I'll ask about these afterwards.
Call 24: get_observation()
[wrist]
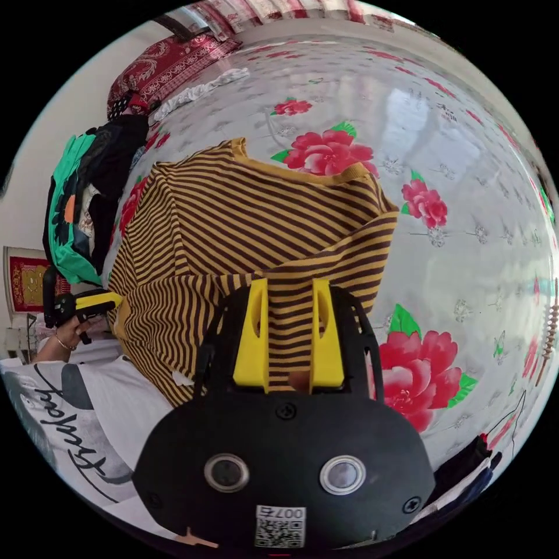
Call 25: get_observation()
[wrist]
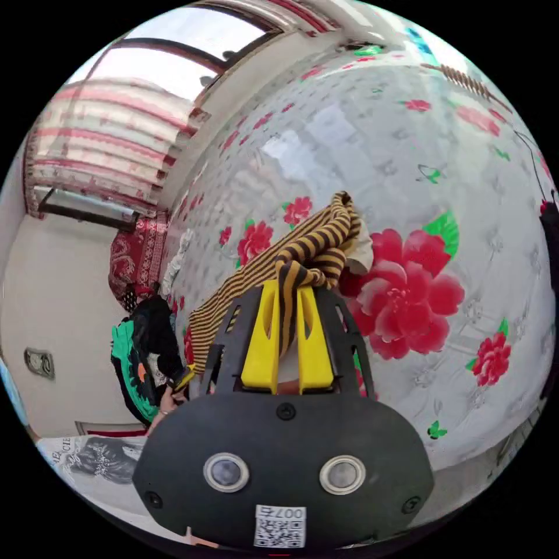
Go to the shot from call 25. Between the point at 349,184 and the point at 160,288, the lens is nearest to the point at 349,184.
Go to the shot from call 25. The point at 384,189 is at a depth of 22 cm.
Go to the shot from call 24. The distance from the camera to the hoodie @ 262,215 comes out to 21 cm.
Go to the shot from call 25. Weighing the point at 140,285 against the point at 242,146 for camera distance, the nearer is the point at 242,146.
